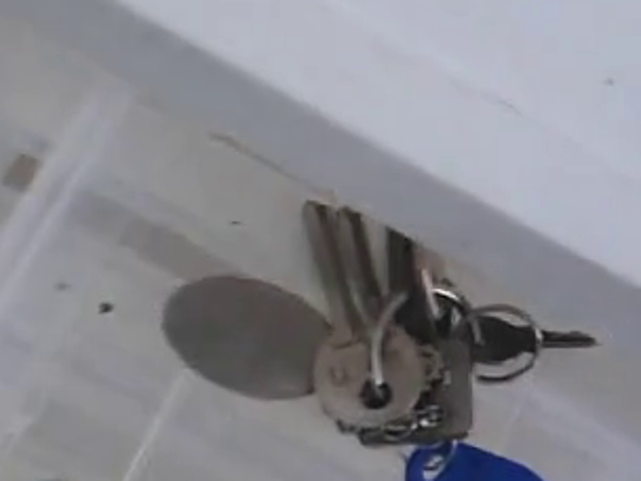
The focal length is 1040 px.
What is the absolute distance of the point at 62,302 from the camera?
37.1cm

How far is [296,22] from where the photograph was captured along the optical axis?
167mm

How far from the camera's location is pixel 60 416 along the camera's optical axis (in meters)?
0.352

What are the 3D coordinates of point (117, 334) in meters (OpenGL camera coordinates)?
(-0.072, -0.033, -0.370)

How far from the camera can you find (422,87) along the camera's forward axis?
0.551ft

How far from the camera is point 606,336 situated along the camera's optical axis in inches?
6.76

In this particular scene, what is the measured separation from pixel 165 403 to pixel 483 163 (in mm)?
225

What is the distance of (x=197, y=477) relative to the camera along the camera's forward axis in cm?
35.2

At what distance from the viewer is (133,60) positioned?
0.169 metres

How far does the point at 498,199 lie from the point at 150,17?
60mm

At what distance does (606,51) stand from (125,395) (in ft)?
0.751

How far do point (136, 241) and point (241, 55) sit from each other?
8.46 inches

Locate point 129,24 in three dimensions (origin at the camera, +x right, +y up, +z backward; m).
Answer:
(-0.029, 0.033, -0.163)

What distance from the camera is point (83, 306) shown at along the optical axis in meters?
0.371

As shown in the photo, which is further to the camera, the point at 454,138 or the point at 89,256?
the point at 89,256

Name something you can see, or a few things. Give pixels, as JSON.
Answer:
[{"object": "dull grey oval tag", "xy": [241, 338]}]
